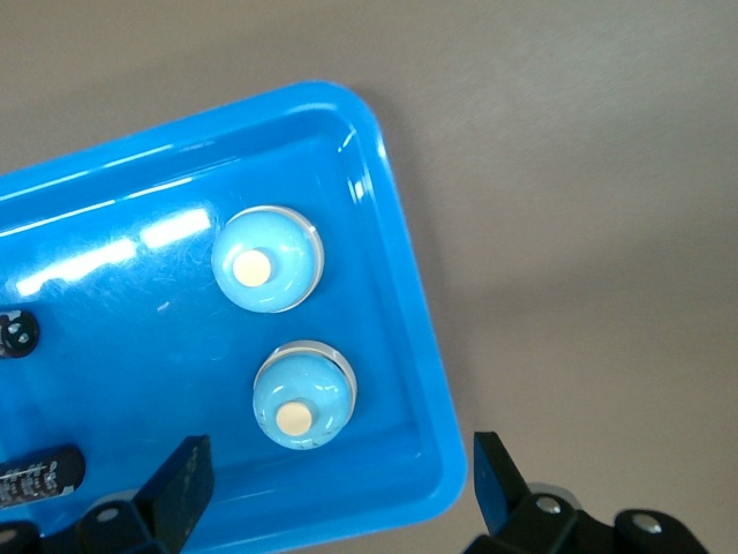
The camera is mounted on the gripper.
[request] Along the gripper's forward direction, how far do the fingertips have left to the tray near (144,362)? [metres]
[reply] Around 0.131 m forward.
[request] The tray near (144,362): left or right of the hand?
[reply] Confirmed: left.
